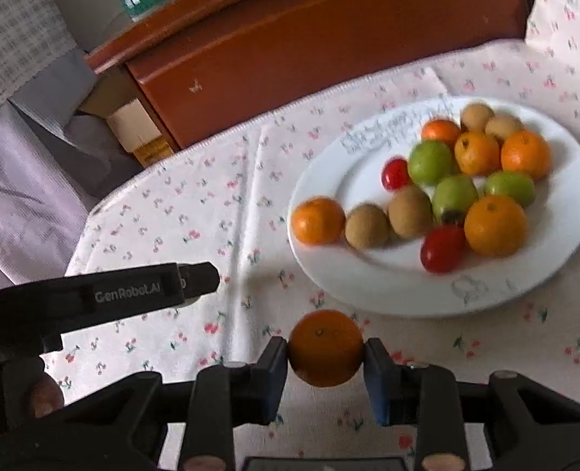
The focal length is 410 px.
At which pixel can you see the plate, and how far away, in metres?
[568, 207], 0.188 metres

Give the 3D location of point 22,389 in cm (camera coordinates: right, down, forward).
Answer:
(-11.3, 6.2, 13.3)

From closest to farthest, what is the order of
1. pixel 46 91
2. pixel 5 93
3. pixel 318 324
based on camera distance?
1. pixel 318 324
2. pixel 5 93
3. pixel 46 91

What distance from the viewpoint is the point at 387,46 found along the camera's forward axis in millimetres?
376

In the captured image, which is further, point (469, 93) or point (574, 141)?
point (469, 93)

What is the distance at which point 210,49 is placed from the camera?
15.08 inches

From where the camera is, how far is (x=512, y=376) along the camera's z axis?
0.256 feet

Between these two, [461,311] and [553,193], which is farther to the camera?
[553,193]

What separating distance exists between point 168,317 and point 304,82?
10.84 inches

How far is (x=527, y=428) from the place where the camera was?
0.057m

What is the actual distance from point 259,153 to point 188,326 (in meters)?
0.189

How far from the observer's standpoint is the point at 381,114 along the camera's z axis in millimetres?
323

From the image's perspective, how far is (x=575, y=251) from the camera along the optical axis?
0.181 meters

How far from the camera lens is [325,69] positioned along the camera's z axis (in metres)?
0.399

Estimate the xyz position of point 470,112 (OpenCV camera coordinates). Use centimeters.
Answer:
(12.6, -8.9, 25.8)

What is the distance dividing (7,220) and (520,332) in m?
0.710

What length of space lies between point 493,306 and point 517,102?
0.208 m

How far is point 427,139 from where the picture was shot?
251 mm
